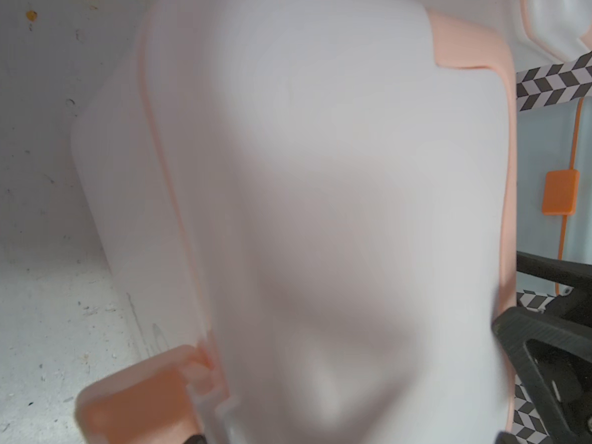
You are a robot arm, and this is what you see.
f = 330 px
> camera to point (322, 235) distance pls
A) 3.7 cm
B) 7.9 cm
B
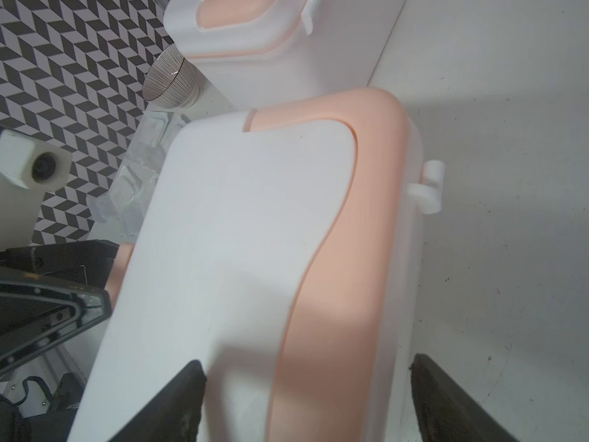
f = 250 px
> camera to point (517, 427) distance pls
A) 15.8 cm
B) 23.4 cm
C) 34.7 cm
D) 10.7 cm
A
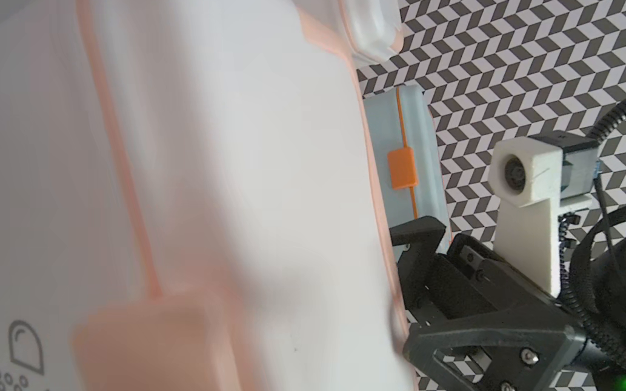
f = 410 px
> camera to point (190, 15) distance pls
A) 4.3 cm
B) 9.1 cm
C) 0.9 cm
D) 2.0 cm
B
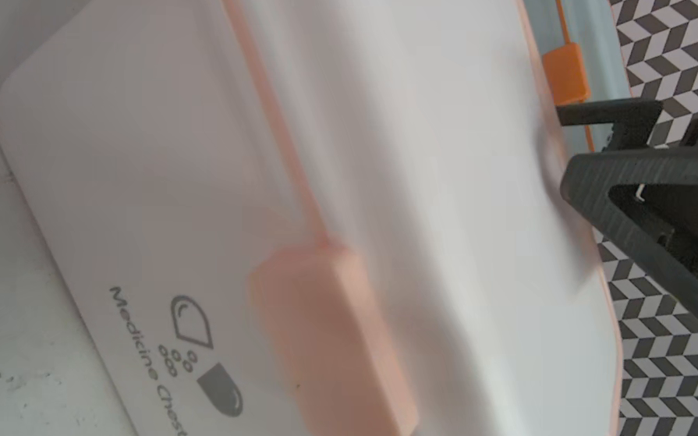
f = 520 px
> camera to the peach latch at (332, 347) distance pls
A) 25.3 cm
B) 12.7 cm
B
